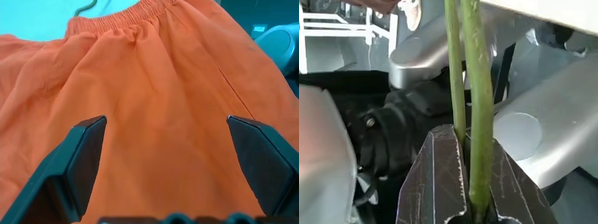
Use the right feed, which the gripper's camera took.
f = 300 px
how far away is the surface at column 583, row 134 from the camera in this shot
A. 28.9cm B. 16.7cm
A. 28.9cm
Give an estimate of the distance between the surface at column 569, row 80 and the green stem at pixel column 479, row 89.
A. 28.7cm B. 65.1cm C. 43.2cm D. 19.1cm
A. 28.7cm
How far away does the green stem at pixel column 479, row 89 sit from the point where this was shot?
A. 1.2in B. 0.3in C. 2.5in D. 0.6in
C. 2.5in
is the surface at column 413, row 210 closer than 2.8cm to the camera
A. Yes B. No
B. No
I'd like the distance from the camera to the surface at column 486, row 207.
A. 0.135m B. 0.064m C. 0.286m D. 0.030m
B. 0.064m
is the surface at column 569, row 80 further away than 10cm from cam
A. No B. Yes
B. Yes
